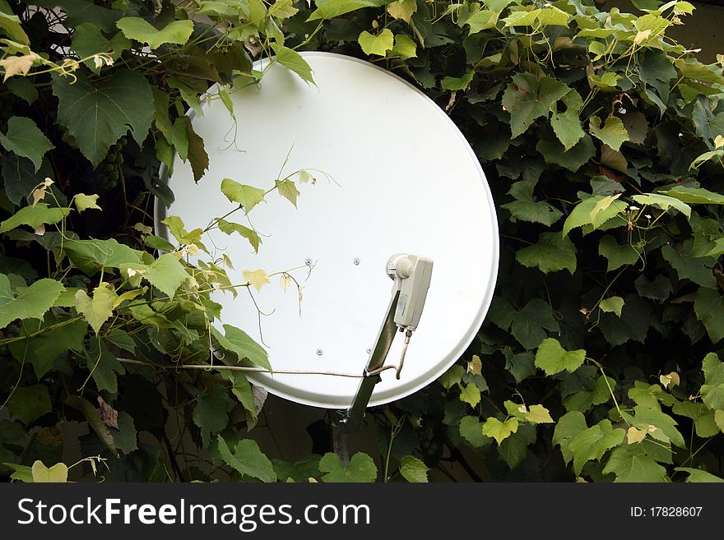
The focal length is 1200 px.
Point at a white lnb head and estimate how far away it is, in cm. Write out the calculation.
Pixel: (410, 287)
Endpoints: (410, 255), (410, 330)
Size in pixels = 330 - 255 = 75 px
Actual size: about 14.5 cm
Depth = focal length * actual size / size in pixels = 1200 * 14.5 / 75 = 232.0 cm
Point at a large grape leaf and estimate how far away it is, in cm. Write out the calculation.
Pixel: (104, 110)
Endpoints: (58, 114), (153, 106)
Size in pixels = sqrt((153 - 58)^2 + (114 - 106)^2) = 95 px
Actual size: about 18.9 cm
Depth = focal length * actual size / size in pixels = 1200 * 18.9 / 95 = 238.7 cm
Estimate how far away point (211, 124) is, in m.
2.609
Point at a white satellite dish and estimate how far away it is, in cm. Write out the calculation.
Pixel: (348, 223)
Endpoints: (284, 67), (410, 393)
Size in pixels = sqrt((410 - 284)^2 + (393 - 67)^2) = 350 px
Actual size: about 78.7 cm
Depth = focal length * actual size / size in pixels = 1200 * 78.7 / 350 = 269.8 cm
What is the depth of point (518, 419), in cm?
286.8
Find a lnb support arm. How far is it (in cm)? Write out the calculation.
Pixel: (393, 322)
Endpoints: (350, 432), (421, 256)
Size in pixels = sqrt((421 - 350)^2 + (432 - 256)^2) = 190 px
Actual size: about 37.3 cm
Depth = focal length * actual size / size in pixels = 1200 * 37.3 / 190 = 235.6 cm
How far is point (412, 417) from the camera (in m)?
2.947
